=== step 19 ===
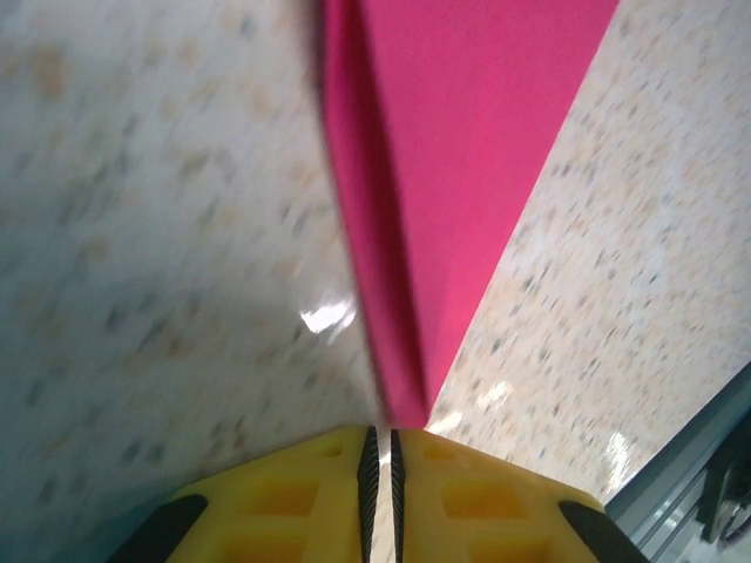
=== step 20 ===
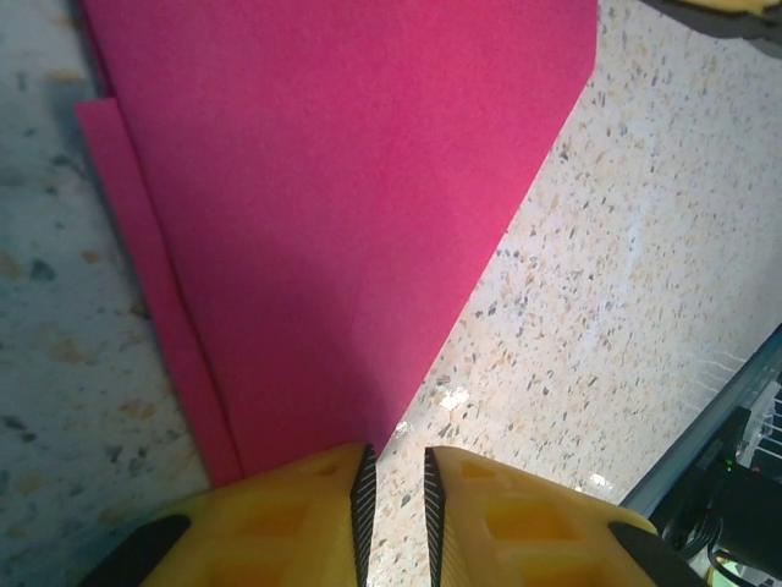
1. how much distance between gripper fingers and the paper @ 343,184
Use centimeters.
From the end effector fingertips to the paper @ 343,184 it is 5.6 centimetres.
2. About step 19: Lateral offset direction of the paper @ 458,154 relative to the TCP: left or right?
To grasp the paper @ 458,154, the jaws have to slide right.
